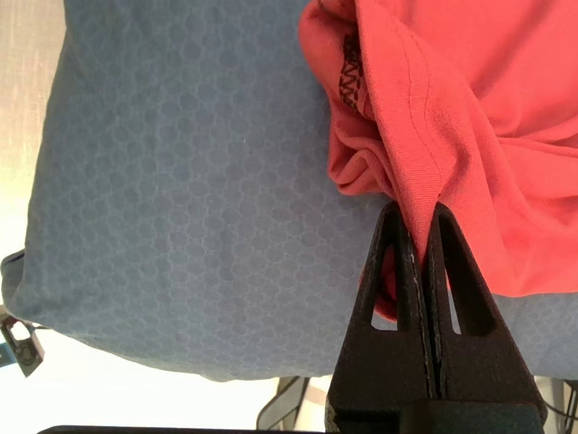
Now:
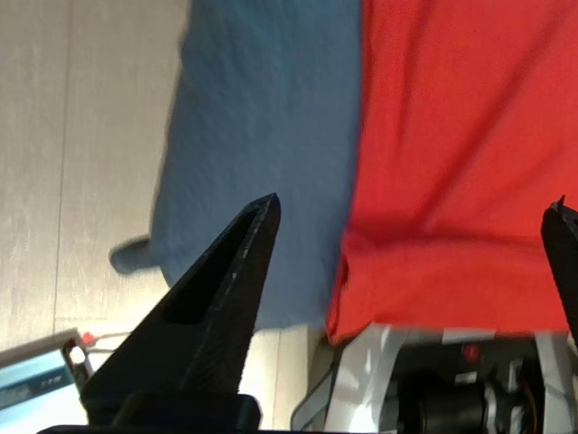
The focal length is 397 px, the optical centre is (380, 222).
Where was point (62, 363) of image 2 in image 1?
[3, 341]
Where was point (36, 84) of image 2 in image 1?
out of view
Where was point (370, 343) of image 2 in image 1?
hidden
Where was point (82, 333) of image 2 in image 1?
hidden
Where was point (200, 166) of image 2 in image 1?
[84, 181]
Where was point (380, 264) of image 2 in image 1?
hidden
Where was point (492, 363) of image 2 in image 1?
hidden
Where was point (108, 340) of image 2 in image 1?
hidden
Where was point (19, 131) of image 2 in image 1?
out of view
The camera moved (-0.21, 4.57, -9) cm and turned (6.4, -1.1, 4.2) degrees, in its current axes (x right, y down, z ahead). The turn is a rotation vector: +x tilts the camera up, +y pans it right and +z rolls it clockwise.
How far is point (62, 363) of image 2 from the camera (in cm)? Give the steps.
Match in image 1: (3, 341)
Lens distortion: small
Without the rotation = (3, 341) rotated by (-6.4, 1.1, -4.2) degrees = (12, 417)
Parallax in y = 417 - 363 = 54 px
Pixels from centre = 417 - 222 = 195 px
Depth = (focal length × move down - pixels from centre × move ahead) / parallax = (397 × 4.57 - 195 × (-9)) / 54 = (1814.29 - (-1755)) / 54 = 3569.29 / 54 = 66.1 cm
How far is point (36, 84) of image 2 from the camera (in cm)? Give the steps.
Match in image 1: out of view, so can't triangulate
Depth by eye ≈ 67.0 cm
